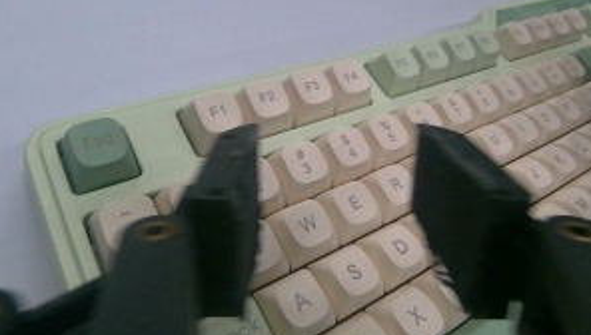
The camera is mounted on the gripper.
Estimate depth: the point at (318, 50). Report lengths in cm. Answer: ~23.7 centimeters
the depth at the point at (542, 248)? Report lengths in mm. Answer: ~69 millimeters
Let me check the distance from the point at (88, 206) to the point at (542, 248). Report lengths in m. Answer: ~0.110 meters
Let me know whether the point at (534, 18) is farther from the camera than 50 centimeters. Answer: No
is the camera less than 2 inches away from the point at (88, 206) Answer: No
